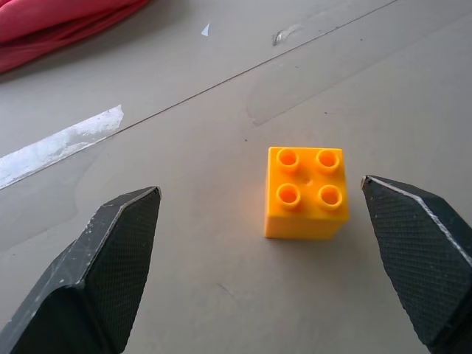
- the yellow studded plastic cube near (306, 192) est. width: 3 cm
